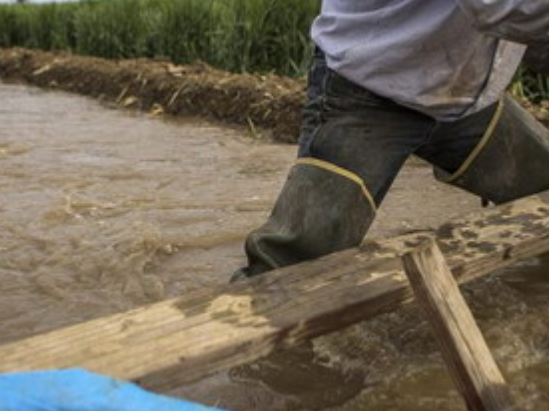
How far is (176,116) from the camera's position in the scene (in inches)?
231

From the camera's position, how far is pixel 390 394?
160 centimetres

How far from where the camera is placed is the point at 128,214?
338 cm

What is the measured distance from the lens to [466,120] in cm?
213

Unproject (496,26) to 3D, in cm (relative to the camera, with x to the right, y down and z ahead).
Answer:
(49, -40, 147)

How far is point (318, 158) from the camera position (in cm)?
193

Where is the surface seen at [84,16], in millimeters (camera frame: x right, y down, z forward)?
(-2665, -2667, 9693)

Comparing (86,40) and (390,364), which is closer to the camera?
(390,364)

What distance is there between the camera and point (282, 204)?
6.09 ft

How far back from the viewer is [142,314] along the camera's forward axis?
4.60 feet

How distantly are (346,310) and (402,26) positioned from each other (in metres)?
0.83

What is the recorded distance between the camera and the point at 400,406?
1.55 metres

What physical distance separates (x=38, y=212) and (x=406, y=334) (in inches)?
84.7

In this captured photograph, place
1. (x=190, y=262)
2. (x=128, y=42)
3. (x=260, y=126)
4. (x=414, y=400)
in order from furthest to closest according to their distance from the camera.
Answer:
(x=128, y=42) > (x=260, y=126) > (x=190, y=262) > (x=414, y=400)

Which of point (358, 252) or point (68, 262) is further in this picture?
point (68, 262)

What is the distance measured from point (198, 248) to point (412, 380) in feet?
4.72

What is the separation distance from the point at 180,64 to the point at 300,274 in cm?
583

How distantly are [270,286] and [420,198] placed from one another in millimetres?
2047

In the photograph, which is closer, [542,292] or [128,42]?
[542,292]

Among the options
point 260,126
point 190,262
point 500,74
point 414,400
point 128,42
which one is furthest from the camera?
point 128,42

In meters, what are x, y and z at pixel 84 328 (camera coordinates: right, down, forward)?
(-0.35, 0.22, 1.35)

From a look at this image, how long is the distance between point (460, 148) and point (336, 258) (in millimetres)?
755

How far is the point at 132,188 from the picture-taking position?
383 cm
